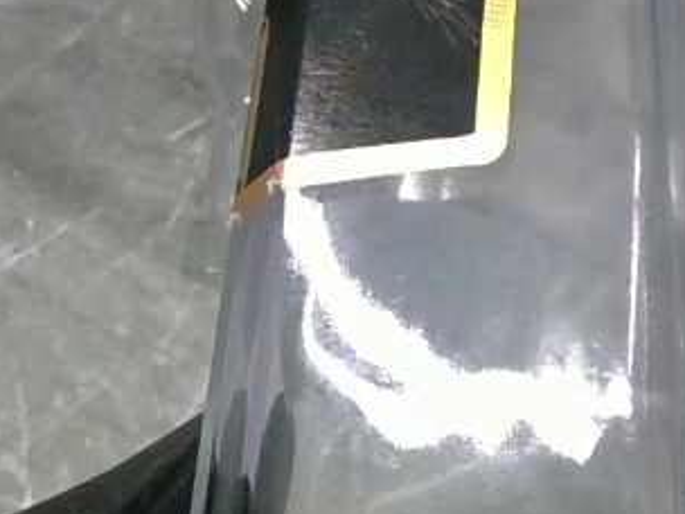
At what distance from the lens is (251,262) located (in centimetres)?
12.0

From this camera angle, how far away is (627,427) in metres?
0.101

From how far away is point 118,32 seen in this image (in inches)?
16.09

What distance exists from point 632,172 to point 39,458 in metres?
0.308

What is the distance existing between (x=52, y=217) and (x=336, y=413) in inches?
12.21

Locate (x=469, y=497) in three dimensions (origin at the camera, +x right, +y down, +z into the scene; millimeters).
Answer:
(14, 25, 102)

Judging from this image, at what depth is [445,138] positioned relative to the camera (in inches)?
4.54

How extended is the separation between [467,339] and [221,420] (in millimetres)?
30

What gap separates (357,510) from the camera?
0.341 feet

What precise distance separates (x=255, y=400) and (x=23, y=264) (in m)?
0.304

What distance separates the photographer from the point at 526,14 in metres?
0.119

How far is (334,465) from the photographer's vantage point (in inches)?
4.18

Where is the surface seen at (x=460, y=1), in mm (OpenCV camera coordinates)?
(15, -31, 121)

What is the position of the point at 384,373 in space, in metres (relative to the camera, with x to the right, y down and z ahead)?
(0.005, 0.013, 0.108)

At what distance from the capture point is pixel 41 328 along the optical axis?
1.269ft

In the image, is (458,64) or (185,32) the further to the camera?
(185,32)

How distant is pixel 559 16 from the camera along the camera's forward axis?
0.386ft

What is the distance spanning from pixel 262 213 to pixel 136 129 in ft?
0.930

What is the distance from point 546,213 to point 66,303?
0.991 feet

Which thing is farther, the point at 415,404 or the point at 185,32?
the point at 185,32
